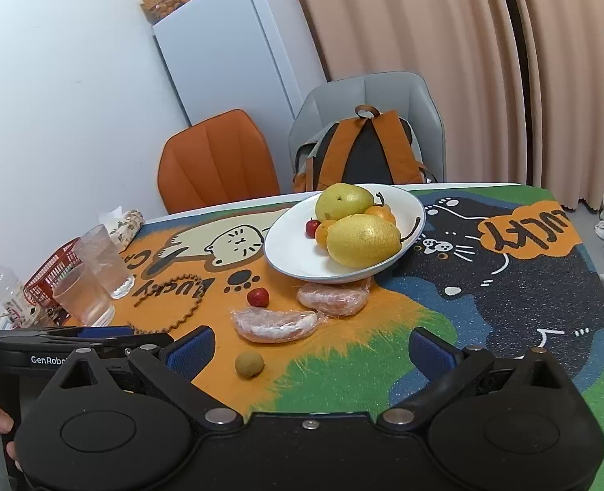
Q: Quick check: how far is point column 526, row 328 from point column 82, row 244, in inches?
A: 25.7 in
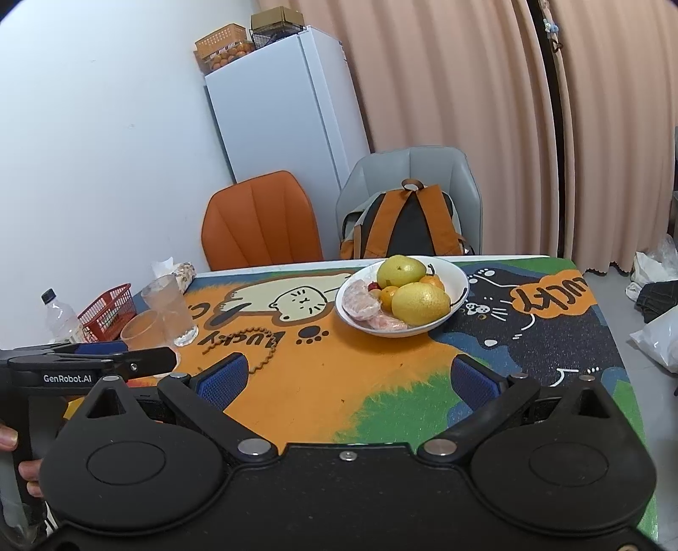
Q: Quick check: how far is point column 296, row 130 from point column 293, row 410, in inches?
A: 43.5 in
